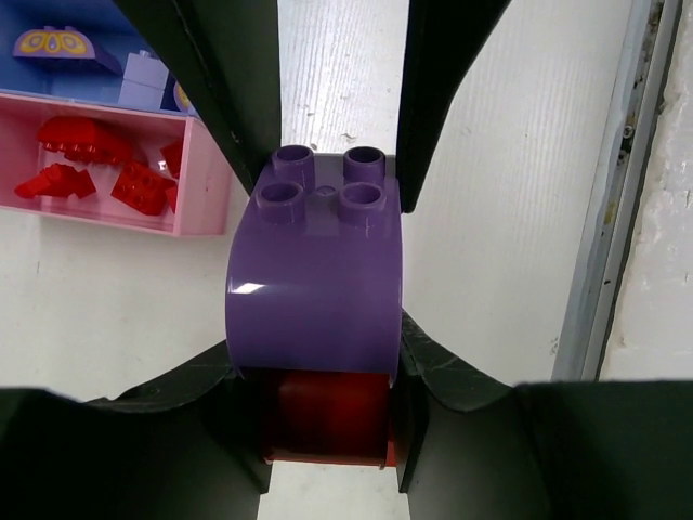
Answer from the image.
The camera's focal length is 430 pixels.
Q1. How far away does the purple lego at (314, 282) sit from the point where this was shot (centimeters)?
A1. Estimated at 7.4 cm.

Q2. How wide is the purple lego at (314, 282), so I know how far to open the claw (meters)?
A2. roughly 0.030 m

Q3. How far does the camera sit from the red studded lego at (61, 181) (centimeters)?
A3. Depth: 30.4 cm.

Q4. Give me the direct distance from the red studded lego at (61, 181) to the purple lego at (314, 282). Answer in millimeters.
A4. 313 mm or so.

